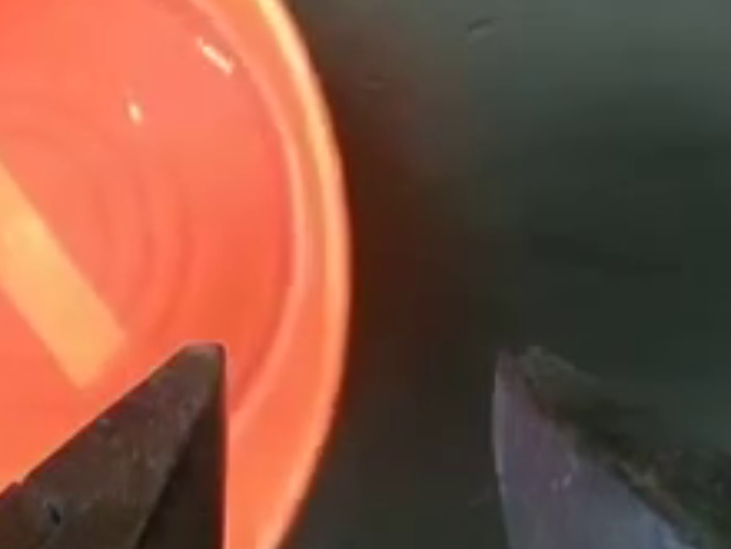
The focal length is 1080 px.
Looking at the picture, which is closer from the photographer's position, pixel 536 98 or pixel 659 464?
pixel 659 464

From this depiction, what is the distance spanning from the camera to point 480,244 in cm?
15.0

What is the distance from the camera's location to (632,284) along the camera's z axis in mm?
147

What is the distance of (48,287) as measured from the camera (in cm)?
15.5

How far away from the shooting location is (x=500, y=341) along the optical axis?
0.495ft

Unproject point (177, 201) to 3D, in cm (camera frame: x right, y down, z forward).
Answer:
(-2.7, -1.0, 15.1)

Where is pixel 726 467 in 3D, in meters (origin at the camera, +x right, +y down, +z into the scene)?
(0.026, 0.014, 0.082)

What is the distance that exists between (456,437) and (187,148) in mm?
55

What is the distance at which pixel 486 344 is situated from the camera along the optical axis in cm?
15.1

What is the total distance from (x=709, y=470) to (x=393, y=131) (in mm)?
79

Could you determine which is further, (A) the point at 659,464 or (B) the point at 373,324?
(B) the point at 373,324

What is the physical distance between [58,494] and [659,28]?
0.338ft

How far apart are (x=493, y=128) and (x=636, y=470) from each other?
7.5 centimetres

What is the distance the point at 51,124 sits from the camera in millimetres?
151

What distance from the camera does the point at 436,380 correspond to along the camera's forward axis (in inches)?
6.03

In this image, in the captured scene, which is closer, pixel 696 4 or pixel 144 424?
pixel 144 424

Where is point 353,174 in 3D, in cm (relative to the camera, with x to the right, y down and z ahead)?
(-0.2, -1.4, 15.1)

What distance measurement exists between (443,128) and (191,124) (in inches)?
1.38

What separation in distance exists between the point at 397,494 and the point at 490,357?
0.078 ft

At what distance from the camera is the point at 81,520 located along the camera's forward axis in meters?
0.068

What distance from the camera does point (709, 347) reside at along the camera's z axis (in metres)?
0.147
